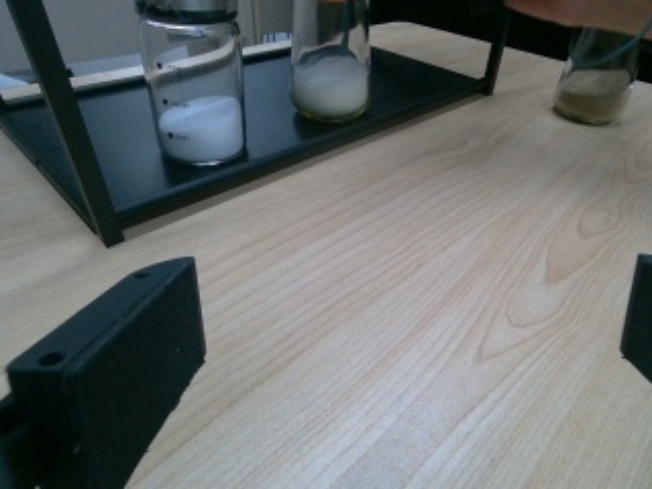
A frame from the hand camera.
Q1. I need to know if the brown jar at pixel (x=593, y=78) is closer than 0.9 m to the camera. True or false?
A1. True.

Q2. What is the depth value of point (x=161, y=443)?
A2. Approximately 0.155 m.

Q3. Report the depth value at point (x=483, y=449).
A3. Approximately 0.153 m.

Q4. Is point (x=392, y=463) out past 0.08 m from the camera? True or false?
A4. True.

